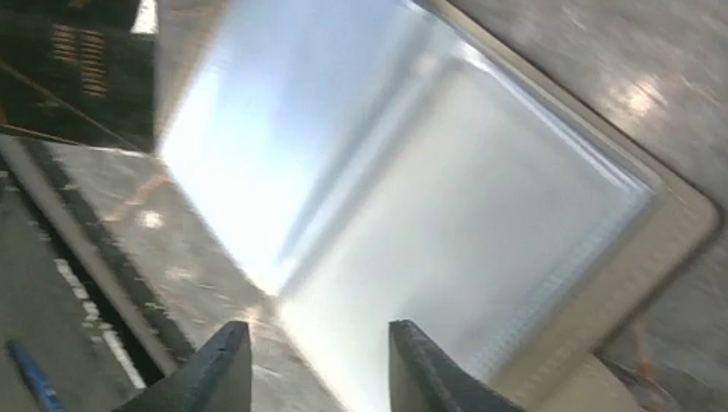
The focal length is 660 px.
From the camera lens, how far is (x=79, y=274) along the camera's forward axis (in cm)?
28.9

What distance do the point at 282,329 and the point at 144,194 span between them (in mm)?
87

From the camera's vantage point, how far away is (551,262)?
0.496 ft

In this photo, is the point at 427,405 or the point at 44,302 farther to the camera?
the point at 44,302

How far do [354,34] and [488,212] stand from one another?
0.06 m

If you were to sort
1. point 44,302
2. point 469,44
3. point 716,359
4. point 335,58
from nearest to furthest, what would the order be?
1. point 716,359
2. point 469,44
3. point 335,58
4. point 44,302

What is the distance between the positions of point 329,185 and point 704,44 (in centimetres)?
9.5

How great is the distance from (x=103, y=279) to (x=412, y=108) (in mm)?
182

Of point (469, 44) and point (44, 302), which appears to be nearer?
point (469, 44)

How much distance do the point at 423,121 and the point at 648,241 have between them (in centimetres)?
6.0

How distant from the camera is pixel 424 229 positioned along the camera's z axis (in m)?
0.17

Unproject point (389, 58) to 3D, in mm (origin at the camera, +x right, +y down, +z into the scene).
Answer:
(6, -38, 173)

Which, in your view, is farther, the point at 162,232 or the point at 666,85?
the point at 162,232

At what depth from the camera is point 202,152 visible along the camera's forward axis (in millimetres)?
217

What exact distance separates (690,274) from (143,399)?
0.365 ft

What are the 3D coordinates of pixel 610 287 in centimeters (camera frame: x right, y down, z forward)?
(5.5, 1.8, 14.8)

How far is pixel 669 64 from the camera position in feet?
0.47

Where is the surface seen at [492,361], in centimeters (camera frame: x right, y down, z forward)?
(3.1, 3.8, 15.7)

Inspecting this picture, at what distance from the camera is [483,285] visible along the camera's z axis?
15.9 centimetres

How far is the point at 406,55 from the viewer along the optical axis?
17.0 centimetres

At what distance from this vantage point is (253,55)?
202mm

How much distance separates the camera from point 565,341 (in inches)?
6.01

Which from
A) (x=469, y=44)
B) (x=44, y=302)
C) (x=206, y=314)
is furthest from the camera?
(x=44, y=302)
